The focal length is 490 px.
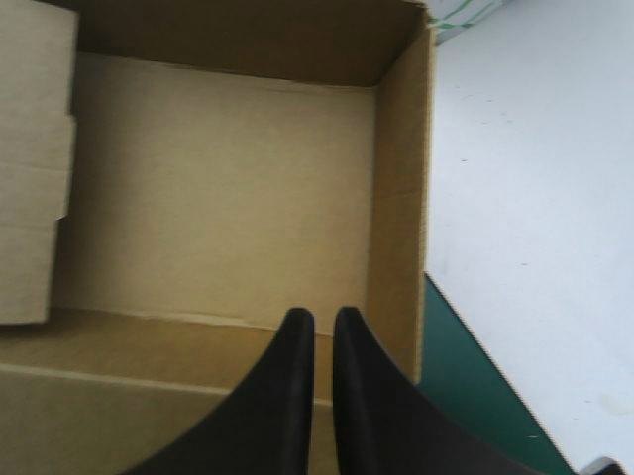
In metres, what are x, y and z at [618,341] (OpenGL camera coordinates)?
(0.215, -0.090, -0.350)

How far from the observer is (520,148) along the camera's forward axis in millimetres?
366

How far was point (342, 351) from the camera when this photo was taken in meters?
0.097

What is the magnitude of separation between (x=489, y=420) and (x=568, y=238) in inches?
5.53

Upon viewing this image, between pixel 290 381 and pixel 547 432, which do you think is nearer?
pixel 290 381

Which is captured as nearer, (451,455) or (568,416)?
(451,455)

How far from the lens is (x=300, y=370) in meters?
0.089

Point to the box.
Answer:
(218, 188)

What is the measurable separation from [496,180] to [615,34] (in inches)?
5.98

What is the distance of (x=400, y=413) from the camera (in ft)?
0.246

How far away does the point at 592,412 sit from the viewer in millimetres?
343

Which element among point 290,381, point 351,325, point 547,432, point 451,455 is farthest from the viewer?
point 547,432

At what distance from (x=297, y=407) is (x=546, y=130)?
1.154 feet

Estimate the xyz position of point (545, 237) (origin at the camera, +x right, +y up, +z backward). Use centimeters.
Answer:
(16.7, -1.6, -35.8)

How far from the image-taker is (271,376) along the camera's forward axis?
8.6cm

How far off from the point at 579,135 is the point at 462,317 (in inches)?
6.43

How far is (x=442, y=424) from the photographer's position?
7.2cm

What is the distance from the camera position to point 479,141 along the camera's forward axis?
36.5 centimetres
